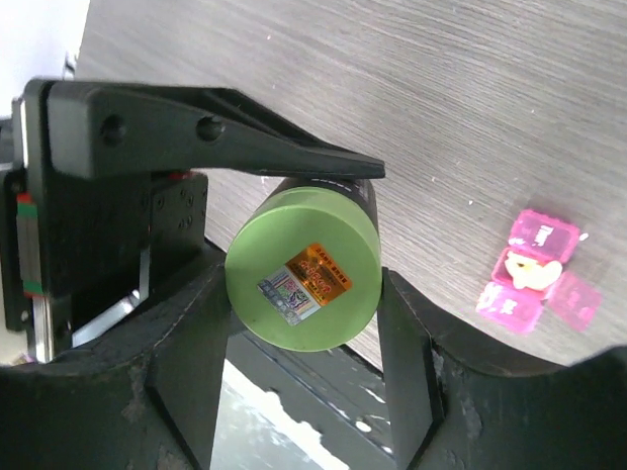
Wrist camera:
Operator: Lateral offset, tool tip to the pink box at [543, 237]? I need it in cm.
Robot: About 16.3 centimeters to the right.
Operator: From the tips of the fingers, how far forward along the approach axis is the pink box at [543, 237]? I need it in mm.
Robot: It's 105 millimeters.
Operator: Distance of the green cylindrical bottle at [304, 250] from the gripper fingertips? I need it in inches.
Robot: I estimate 0.7 inches.
